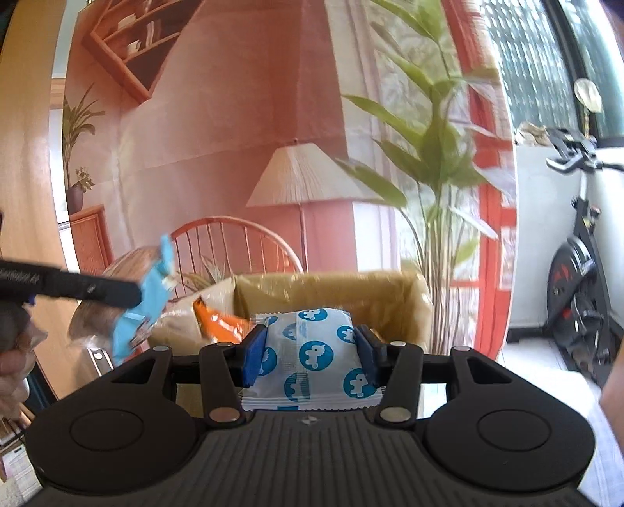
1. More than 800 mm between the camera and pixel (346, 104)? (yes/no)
no
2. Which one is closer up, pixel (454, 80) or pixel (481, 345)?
pixel (454, 80)
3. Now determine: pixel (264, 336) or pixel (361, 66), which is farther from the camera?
pixel (361, 66)
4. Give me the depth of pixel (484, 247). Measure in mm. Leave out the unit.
557
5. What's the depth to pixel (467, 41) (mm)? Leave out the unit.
438
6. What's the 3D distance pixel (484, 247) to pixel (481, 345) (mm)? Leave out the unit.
250
